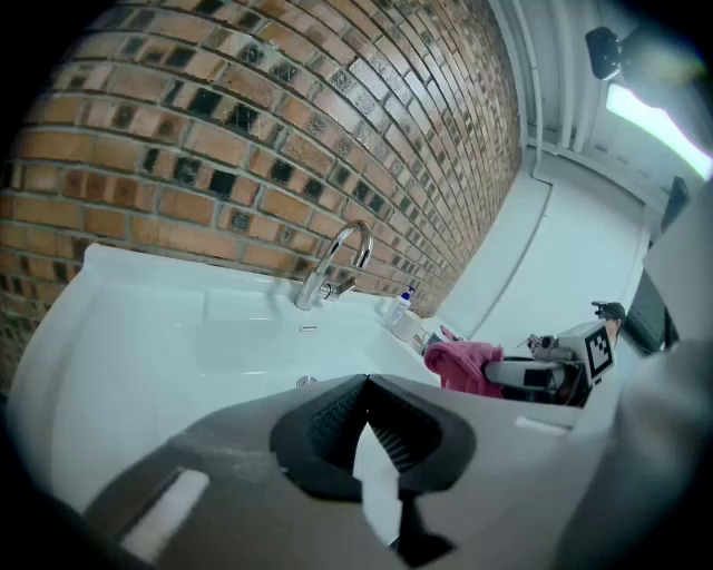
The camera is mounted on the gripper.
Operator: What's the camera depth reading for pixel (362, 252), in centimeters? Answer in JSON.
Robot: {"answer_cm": 30.0}
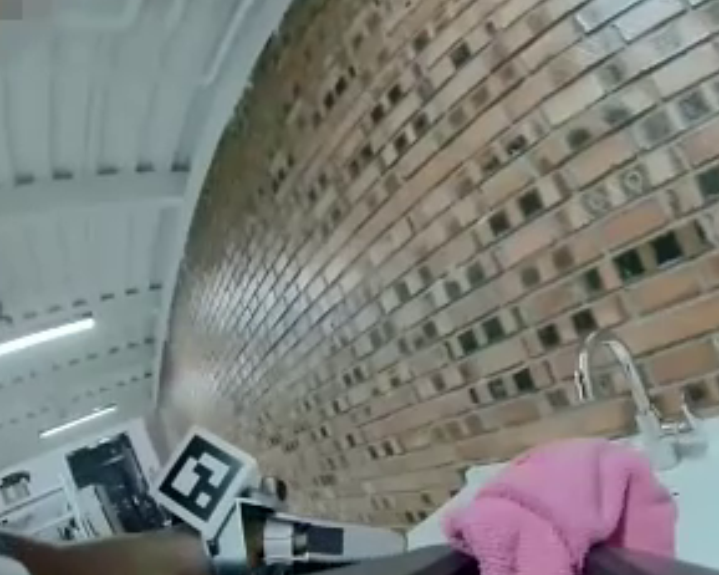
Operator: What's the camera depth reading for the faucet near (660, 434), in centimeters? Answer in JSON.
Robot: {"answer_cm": 39.7}
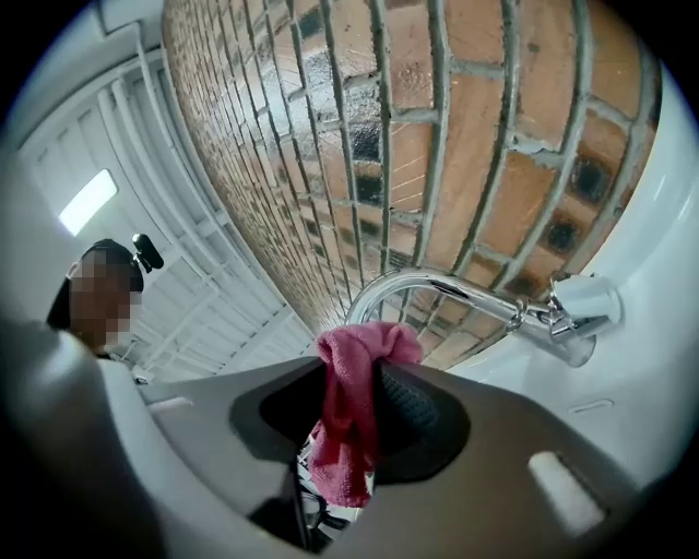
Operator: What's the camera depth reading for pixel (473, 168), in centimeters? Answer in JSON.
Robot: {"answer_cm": 12.3}
